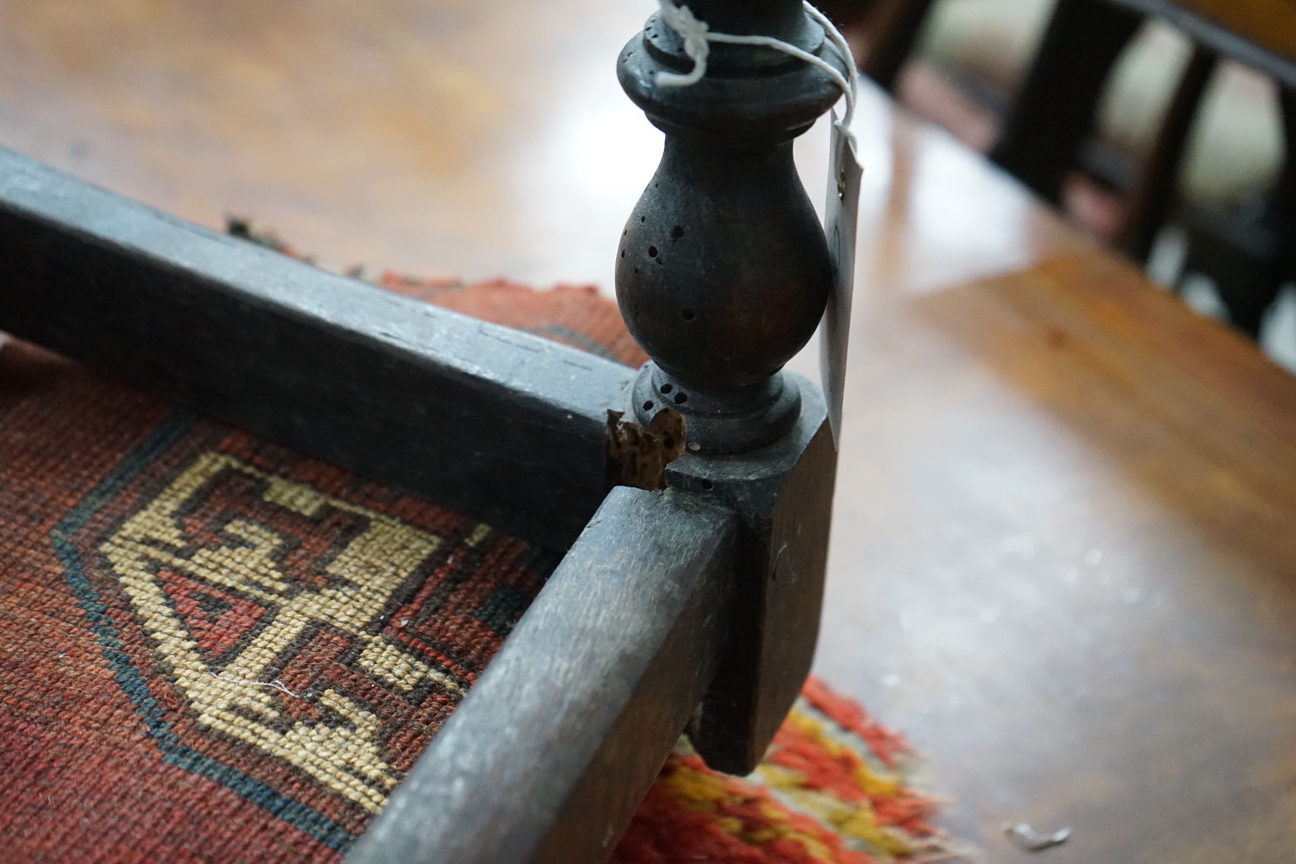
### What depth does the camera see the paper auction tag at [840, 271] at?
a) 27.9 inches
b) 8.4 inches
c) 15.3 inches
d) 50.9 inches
c

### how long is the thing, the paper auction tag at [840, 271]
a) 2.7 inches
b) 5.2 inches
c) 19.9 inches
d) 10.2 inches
a

